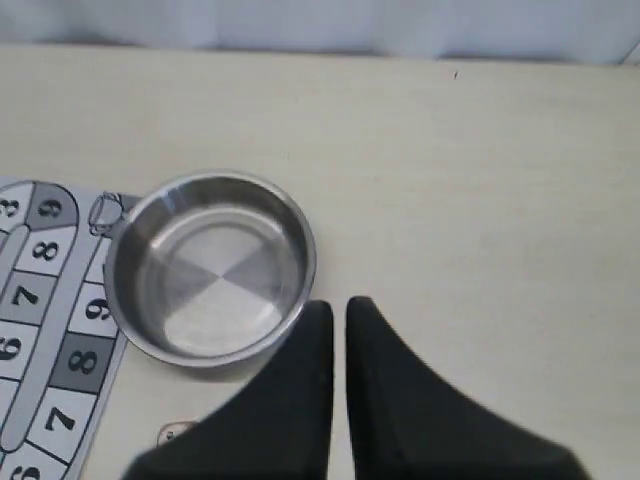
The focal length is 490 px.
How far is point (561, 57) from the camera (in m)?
0.58
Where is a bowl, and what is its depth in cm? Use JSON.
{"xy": [210, 265], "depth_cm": 46.6}
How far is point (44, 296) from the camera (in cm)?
45.5
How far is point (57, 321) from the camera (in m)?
0.45
